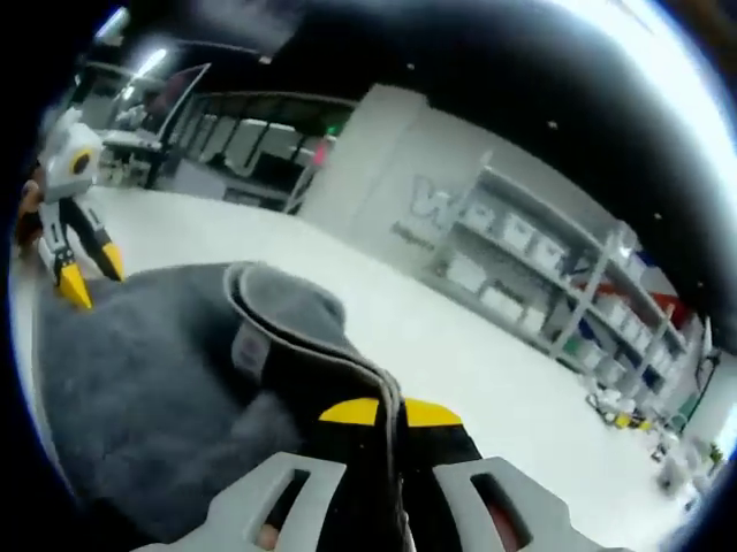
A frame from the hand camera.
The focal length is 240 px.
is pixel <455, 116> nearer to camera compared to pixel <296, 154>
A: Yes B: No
A
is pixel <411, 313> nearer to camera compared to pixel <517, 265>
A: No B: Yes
B
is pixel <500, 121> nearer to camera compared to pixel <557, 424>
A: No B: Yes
A
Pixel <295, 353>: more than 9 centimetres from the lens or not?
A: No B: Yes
B
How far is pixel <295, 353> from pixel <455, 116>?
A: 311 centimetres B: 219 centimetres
A
